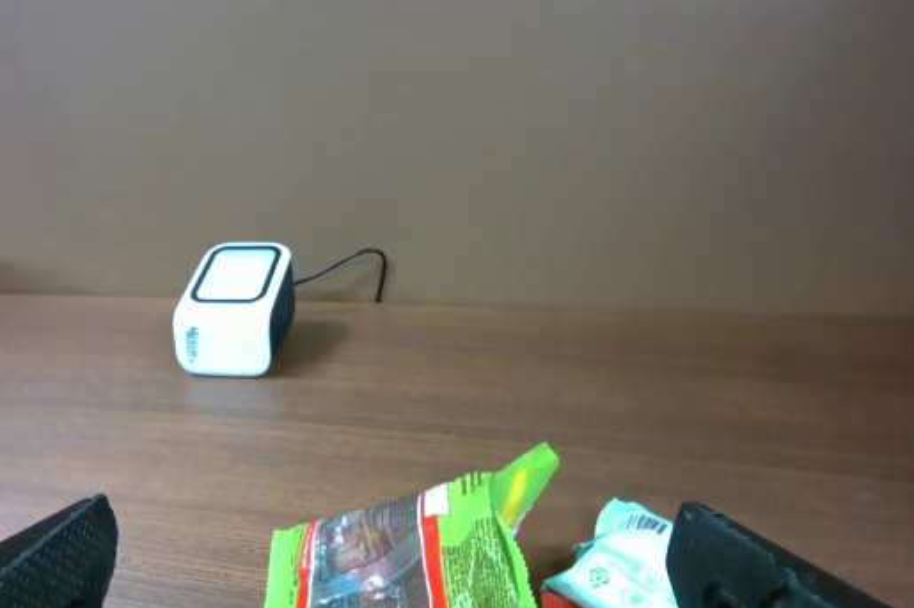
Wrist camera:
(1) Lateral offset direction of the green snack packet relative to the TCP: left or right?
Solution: left
